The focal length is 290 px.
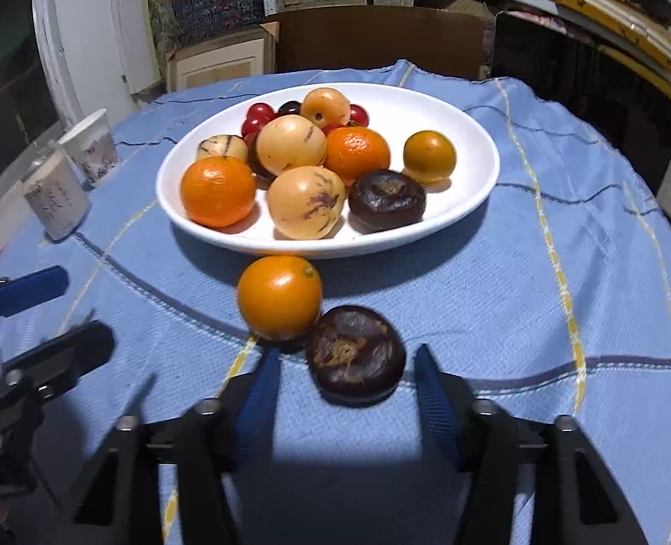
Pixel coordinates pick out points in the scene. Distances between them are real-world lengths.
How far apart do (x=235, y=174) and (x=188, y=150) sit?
0.358ft

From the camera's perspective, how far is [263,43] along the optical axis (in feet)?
3.023

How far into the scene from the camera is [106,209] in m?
0.227

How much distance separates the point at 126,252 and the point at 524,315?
0.267 metres

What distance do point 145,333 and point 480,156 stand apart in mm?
249

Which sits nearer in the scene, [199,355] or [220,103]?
[199,355]

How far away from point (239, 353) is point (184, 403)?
0.125 ft

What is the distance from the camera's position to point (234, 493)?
90 mm

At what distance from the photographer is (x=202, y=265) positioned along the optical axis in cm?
16.8

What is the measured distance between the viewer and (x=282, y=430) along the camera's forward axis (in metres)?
0.108

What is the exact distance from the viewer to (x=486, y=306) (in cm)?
13.7

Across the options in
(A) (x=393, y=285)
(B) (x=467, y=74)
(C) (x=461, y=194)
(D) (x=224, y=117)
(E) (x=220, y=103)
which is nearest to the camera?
(A) (x=393, y=285)

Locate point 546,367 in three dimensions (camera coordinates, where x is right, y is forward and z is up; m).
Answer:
(0.094, 0.102, -0.043)

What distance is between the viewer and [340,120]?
8.22 inches

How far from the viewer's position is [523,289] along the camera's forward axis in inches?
5.49

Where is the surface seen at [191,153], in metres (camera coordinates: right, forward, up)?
(-0.125, 0.216, 0.103)

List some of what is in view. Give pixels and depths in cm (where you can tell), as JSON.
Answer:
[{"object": "white oval plate", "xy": [479, 162], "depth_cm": 18.0}, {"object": "dark purple fruit", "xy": [356, 354], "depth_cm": 10.7}, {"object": "can", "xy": [55, 198]}]

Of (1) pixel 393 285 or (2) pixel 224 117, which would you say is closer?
(1) pixel 393 285
